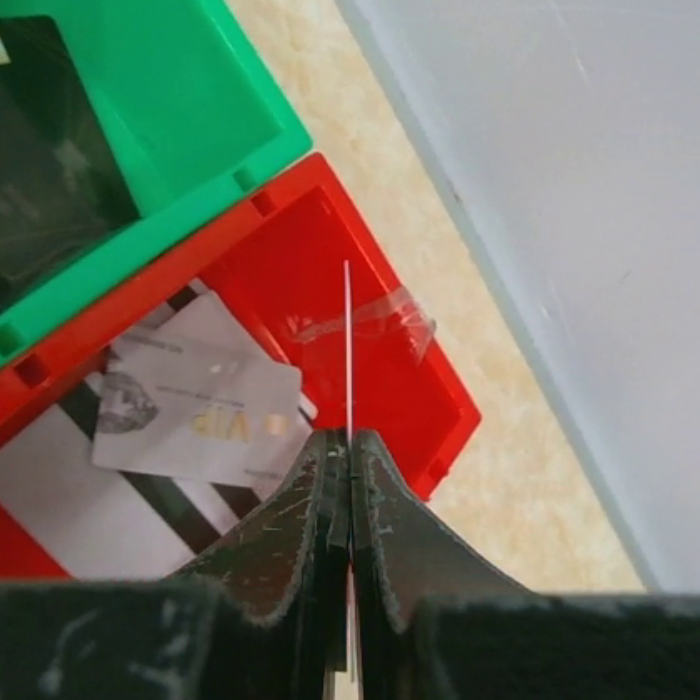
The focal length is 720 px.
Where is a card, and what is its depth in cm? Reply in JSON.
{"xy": [197, 417], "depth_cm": 28.1}
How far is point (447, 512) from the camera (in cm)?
37.0
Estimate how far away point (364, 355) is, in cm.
28.0
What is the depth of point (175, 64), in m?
0.248
